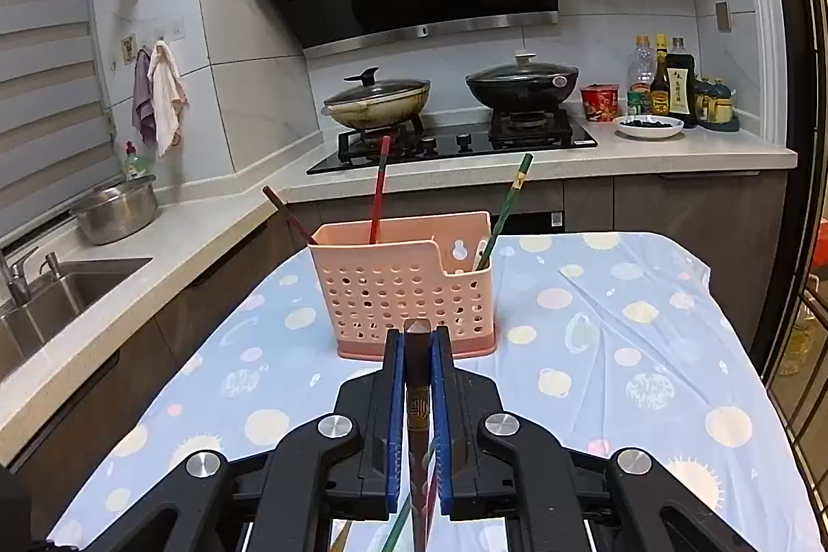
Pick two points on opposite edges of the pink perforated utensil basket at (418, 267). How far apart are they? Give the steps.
Real size ≈ 18.0 cm
Opposite edges: (324, 295), (491, 283)
Size in pixels = √((491 − 324)² + (295 − 283)²) = 167 px
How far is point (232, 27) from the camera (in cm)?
102.6
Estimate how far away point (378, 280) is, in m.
0.434
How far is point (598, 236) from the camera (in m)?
0.652
